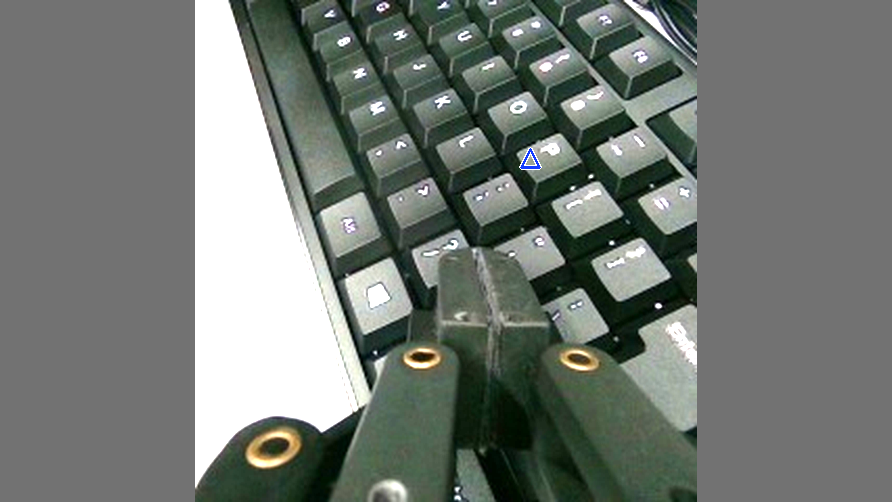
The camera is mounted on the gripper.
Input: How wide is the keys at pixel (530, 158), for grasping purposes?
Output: The keys at pixel (530, 158) is roughly 0.7 in across.
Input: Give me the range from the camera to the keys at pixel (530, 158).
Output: Along the camera's viewing axis, the keys at pixel (530, 158) is 5.0 in out.
